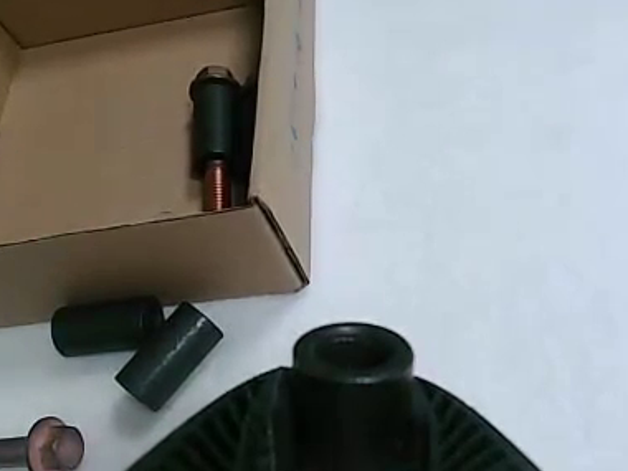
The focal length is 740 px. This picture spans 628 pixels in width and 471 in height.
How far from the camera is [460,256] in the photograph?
25.2 cm

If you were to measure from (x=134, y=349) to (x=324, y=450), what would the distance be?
0.15 m

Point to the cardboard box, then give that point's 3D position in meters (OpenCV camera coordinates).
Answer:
(80,278), at (-0.078, 0.015, 0.257)

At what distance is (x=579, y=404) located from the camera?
21.3 centimetres

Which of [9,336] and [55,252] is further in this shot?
[9,336]

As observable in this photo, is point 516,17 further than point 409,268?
Yes

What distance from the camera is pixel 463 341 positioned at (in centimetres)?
23.4

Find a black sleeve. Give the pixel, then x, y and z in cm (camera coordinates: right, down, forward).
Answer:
[354, 443], at (0.7, 3.5, 12.3)

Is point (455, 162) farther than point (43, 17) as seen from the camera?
No

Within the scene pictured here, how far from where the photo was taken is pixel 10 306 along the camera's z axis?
275 mm

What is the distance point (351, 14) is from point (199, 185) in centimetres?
10.4

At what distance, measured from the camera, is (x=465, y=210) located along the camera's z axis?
10.30 inches

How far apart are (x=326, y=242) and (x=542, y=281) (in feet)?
0.26

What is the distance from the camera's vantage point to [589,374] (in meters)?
0.22

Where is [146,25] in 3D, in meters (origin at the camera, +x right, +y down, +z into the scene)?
(-0.076, -0.096, 0.359)

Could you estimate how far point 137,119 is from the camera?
1.073 feet

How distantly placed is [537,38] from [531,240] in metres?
0.09

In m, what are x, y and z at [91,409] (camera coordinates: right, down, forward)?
(-0.076, 0.060, 0.260)

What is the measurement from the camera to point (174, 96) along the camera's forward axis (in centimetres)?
32.8
